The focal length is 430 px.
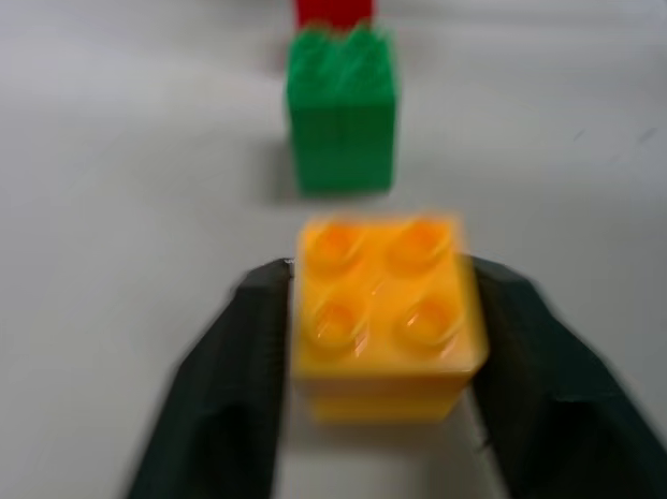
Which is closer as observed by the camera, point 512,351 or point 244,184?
point 512,351

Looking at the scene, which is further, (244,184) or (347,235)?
(244,184)

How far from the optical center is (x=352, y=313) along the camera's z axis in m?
0.079

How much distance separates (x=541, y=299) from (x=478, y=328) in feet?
0.042

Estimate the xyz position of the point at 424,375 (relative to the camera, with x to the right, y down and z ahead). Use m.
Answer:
(0.016, 0.022, 0.075)

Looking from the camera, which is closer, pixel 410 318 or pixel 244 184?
pixel 410 318

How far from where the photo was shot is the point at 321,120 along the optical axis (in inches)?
4.54

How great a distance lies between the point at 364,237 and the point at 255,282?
0.024 m

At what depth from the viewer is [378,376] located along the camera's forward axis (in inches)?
2.99

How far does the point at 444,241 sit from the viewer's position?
8.8 centimetres

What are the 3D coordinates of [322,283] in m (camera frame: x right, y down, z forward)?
(-0.002, 0.007, 0.084)

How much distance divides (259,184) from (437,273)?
0.254 ft

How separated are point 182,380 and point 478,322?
5.5 centimetres

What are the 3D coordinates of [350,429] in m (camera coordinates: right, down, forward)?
(0.004, 0.038, 0.090)

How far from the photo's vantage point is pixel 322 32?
0.414 ft

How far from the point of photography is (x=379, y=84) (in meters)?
0.113

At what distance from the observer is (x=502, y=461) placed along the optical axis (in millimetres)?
75

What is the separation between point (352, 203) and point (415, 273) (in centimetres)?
5.6

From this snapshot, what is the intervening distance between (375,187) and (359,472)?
8.3cm

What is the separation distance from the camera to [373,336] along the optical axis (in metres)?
0.078

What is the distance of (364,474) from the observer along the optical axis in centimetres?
8.5
